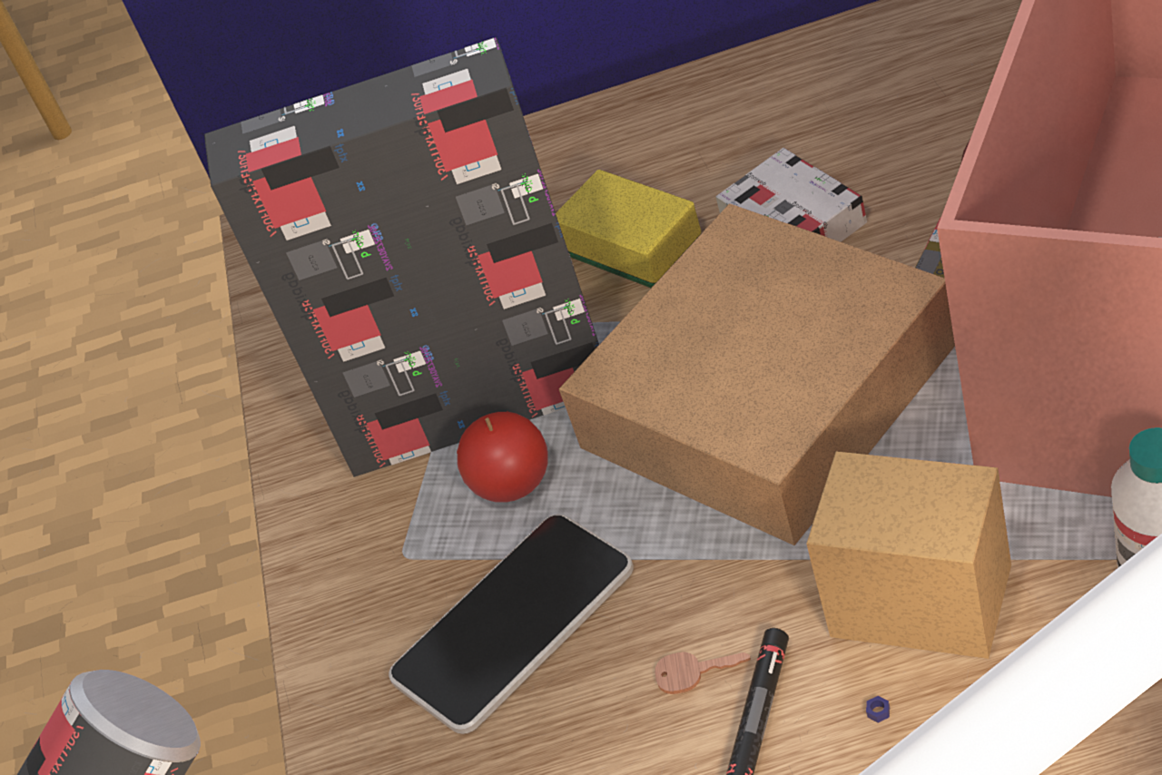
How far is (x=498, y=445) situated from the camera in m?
1.34

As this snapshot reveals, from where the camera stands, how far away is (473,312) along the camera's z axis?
1346mm

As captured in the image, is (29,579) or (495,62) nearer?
(495,62)

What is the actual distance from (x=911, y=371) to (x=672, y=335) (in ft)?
0.52

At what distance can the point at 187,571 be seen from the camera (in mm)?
2241

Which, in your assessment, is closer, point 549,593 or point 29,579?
point 549,593

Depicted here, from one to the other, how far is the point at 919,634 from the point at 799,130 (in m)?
0.50

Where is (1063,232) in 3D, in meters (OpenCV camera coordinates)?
(0.264, -0.085, 1.117)

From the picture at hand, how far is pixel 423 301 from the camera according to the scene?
1.33 metres

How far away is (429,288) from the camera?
1323mm

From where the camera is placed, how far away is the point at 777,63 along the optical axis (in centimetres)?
162.9

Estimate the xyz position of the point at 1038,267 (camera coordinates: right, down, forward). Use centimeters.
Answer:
(25.4, -6.7, 113.6)

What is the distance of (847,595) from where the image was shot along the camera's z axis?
47.31 inches

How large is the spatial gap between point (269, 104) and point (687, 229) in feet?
1.37

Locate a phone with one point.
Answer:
(510, 622)

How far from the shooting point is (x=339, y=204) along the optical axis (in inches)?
49.69

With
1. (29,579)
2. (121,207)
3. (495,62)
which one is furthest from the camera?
(121,207)

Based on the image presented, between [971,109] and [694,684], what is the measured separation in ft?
1.77

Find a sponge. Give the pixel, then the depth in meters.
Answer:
(627,227), 1.481 meters
